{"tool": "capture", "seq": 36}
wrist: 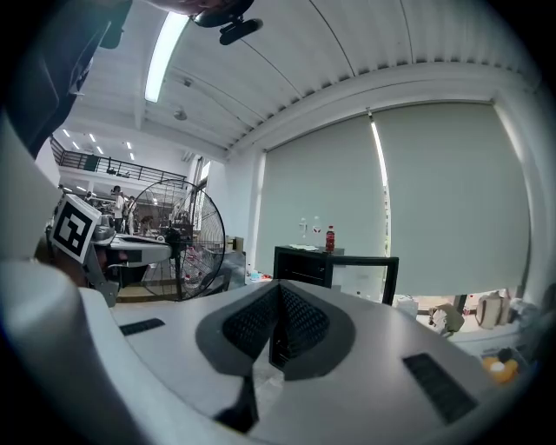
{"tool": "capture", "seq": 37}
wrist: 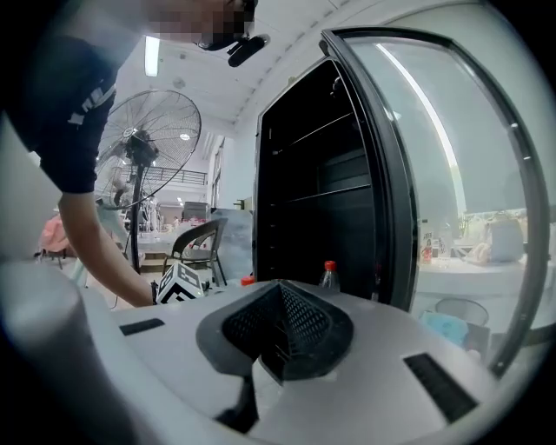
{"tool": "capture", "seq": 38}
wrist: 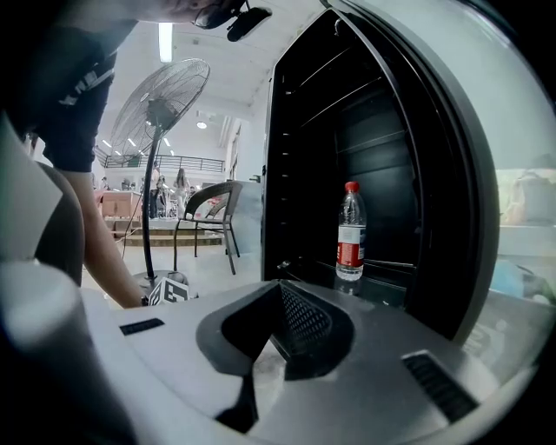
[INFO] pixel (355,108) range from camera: 0.40 meters
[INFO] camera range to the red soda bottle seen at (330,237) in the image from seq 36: 0.90 meters
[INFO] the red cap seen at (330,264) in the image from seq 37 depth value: 0.36 meters
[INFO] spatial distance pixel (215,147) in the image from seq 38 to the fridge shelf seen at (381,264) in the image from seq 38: 8.53 meters
